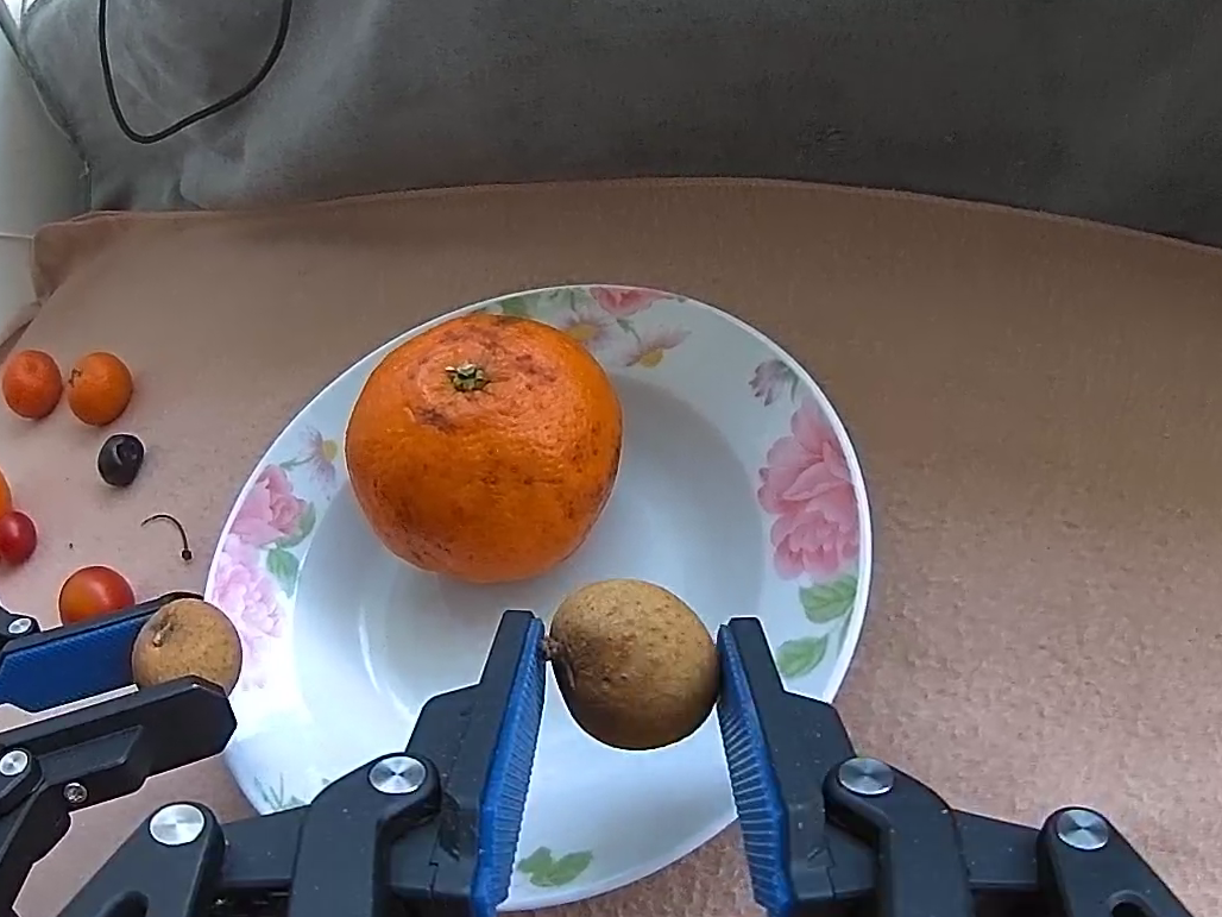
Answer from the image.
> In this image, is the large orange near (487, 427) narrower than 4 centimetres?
no
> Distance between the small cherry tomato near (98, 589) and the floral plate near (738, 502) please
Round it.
22 centimetres
